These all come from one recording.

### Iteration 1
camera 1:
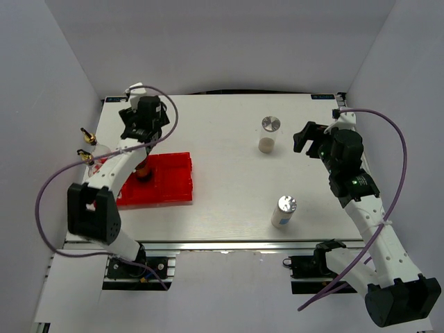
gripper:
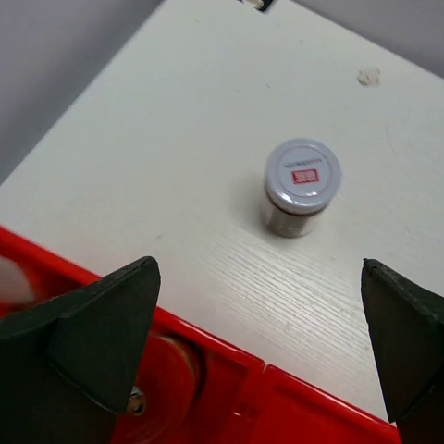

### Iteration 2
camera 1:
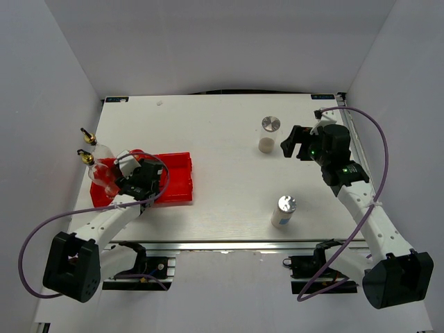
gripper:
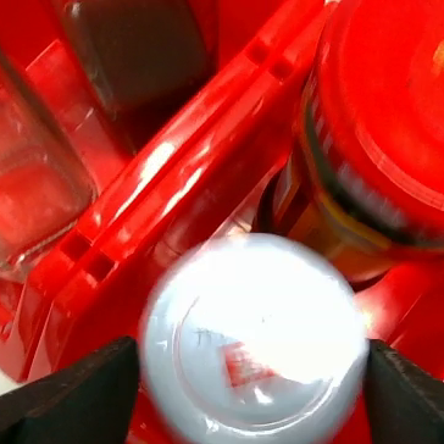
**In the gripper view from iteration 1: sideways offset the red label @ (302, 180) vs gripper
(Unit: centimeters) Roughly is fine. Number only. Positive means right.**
+3

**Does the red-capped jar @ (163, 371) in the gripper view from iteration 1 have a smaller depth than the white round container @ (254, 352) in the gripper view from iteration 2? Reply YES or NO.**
NO.

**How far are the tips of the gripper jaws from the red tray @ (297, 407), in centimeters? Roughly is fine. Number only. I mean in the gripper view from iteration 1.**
23

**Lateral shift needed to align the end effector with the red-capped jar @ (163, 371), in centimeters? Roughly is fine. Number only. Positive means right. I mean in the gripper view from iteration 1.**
-6

